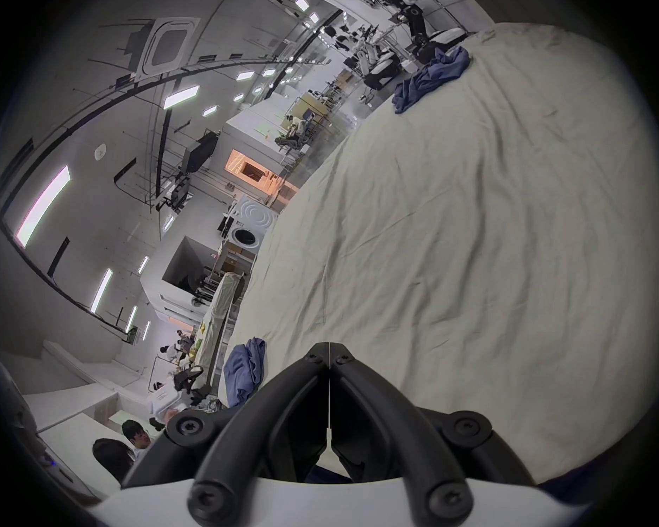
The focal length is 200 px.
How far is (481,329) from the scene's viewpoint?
0.152 m

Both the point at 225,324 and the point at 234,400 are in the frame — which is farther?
the point at 225,324

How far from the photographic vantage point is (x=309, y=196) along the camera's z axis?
897 mm

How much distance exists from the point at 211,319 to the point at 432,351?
5.764 ft

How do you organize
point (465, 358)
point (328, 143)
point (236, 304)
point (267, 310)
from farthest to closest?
1. point (328, 143)
2. point (236, 304)
3. point (267, 310)
4. point (465, 358)

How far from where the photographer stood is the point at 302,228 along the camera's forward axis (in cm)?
75.0

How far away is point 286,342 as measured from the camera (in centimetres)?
45.0

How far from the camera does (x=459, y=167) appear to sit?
255mm

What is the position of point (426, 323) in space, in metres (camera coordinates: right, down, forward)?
(0.112, 0.069, 0.208)

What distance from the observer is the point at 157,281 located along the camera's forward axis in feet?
16.810

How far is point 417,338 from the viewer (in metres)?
0.207

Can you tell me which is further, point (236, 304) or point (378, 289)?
point (236, 304)

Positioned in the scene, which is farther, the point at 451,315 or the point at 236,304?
the point at 236,304

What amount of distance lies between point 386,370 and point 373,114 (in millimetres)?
984

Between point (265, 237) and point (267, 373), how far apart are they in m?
1.078

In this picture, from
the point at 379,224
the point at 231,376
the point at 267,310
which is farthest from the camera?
the point at 267,310

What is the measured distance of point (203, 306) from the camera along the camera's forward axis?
228.89 inches

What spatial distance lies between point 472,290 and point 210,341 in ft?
5.727

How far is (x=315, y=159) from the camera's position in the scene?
4087 millimetres

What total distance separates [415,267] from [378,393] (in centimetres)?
22.3

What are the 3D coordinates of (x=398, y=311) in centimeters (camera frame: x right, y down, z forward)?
(9.2, 6.4, 25.0)

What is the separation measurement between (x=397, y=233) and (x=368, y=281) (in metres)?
0.094

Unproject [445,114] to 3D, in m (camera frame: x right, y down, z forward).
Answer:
(0.268, -0.345, 0.329)
